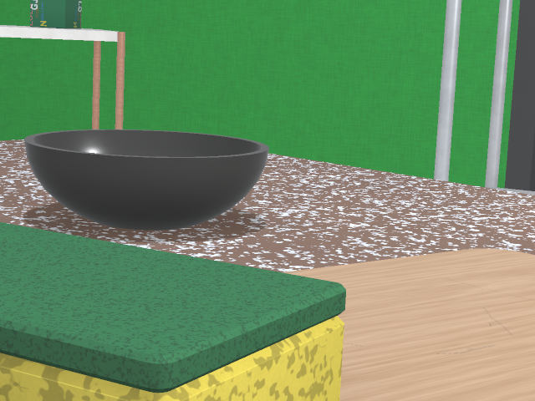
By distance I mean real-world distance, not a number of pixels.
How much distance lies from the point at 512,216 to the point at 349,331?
214 millimetres

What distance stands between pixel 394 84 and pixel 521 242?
259.2cm

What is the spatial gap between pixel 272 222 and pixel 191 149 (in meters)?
0.054

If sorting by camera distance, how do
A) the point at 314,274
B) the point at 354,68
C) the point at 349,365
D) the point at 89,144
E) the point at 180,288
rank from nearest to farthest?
the point at 180,288
the point at 349,365
the point at 314,274
the point at 89,144
the point at 354,68

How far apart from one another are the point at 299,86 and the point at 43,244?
113.40 inches

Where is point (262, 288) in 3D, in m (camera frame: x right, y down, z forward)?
(-0.001, 0.017, 0.212)

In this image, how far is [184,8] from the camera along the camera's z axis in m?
3.230

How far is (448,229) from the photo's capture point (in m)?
0.439

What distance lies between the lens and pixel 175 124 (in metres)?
3.294

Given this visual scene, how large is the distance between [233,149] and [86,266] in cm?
23.3

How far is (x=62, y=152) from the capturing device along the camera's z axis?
0.384 metres

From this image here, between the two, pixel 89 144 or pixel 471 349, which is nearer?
pixel 471 349

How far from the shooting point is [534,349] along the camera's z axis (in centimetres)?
27.5

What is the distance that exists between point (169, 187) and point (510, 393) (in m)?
0.174

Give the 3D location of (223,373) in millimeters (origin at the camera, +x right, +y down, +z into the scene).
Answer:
(-7, 29, 182)

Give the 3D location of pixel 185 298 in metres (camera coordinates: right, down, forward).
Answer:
(-0.015, 0.018, 0.201)

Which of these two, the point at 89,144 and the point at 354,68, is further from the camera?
the point at 354,68

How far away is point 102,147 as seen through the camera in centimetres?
46.0

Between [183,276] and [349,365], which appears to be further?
[349,365]

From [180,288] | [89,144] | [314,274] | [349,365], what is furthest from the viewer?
[89,144]

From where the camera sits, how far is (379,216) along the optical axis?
461 millimetres

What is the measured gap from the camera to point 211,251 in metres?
0.375

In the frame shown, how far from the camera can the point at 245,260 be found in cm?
36.4
